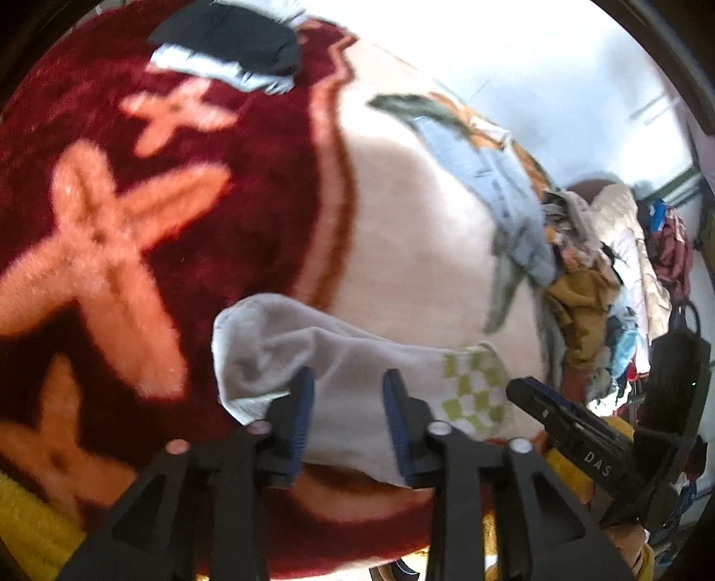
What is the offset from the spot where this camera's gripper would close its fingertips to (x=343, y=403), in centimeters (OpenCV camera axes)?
(-0.1, 1.6, 0.5)

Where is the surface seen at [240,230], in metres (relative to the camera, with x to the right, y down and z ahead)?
(-0.061, -0.043, 0.145)

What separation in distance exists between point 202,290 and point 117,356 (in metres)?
0.06

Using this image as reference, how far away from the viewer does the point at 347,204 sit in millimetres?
184

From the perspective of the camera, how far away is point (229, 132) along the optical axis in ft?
0.51

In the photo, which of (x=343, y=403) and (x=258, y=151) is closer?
(x=343, y=403)

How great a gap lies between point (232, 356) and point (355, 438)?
7.7 centimetres

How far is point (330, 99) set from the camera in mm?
208

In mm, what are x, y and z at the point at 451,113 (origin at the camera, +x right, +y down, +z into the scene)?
(186, -341, 373)

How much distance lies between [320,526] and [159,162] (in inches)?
9.40

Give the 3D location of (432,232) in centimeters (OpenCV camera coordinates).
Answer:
(7.3, -6.2, 21.7)

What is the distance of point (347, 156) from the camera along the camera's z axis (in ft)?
0.64

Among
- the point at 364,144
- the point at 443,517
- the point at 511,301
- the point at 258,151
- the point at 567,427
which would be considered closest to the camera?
the point at 443,517

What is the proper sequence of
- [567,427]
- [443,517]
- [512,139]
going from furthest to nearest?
[512,139]
[567,427]
[443,517]

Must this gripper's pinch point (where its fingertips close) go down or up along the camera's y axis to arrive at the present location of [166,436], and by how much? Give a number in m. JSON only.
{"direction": "down", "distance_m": 0.028}

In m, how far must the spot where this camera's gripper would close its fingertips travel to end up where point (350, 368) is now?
0.008

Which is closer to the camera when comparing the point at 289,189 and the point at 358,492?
the point at 358,492

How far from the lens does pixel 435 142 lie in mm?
250

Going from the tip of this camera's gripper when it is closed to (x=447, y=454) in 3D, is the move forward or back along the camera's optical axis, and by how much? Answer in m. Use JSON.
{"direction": "back", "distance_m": 0.065}

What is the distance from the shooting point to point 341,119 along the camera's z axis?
20.5cm

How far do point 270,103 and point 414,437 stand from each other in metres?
0.25

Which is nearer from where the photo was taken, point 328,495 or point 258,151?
point 328,495

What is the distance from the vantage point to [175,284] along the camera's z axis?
122 millimetres

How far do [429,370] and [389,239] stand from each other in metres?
0.10

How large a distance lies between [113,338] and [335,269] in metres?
0.14

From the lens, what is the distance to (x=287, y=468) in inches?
2.64

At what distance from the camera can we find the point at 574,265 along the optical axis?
12.11 inches
